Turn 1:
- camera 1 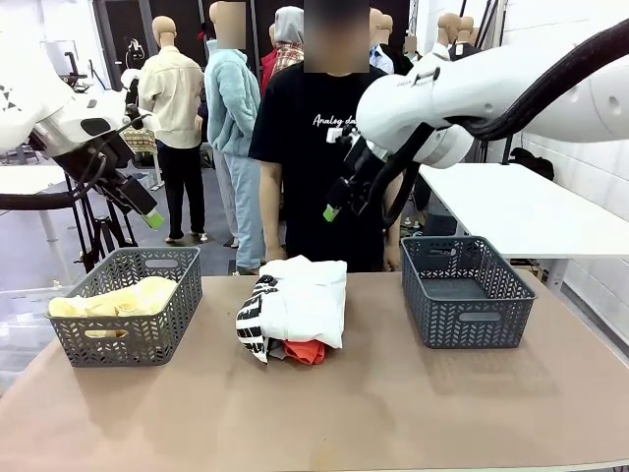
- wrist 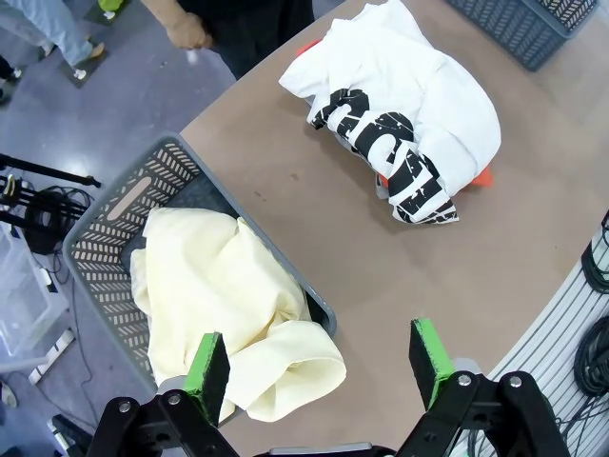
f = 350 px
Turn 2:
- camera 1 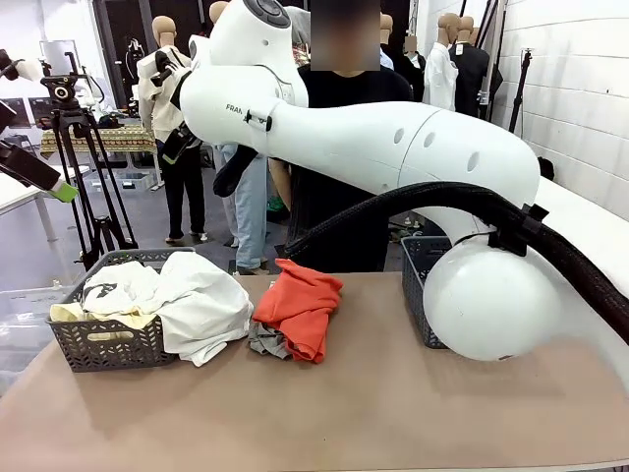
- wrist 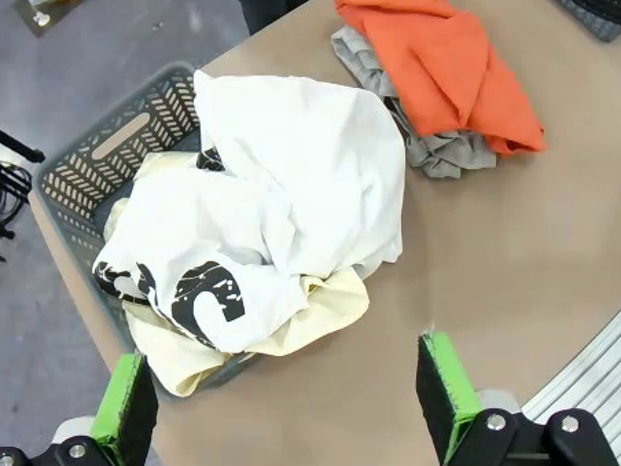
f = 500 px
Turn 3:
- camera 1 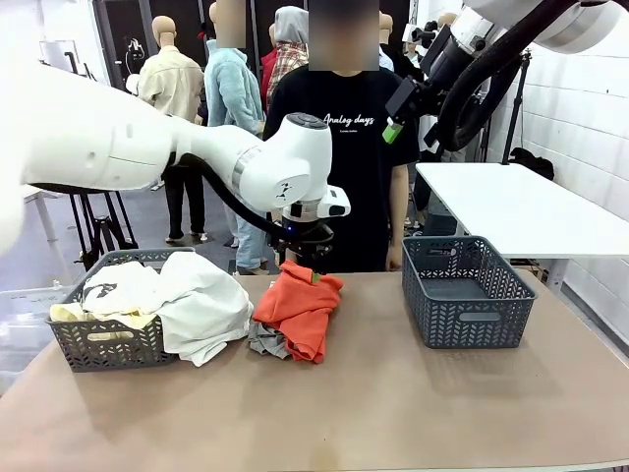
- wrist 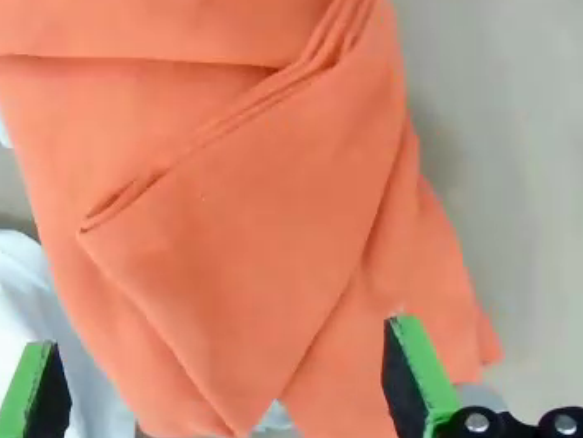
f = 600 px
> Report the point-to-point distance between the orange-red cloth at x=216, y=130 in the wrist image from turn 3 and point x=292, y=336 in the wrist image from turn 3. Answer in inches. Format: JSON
{"result_in": 3.2}
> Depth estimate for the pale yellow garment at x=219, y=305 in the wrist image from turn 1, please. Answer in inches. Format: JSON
{"result_in": 14.4}
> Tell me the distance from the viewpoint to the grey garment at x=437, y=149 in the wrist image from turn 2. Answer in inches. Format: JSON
{"result_in": 22.4}
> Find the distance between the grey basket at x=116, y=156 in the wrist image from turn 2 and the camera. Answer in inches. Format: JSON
{"result_in": 22.2}
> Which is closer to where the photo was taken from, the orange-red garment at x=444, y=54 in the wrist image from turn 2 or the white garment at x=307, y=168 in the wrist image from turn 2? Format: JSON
{"result": "white garment"}
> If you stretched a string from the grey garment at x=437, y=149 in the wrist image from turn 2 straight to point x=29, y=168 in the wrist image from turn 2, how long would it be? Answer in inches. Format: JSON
{"result_in": 64.3}
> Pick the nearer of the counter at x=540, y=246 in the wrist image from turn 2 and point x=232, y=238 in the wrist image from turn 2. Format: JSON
{"result": "point x=232, y=238 in the wrist image from turn 2"}
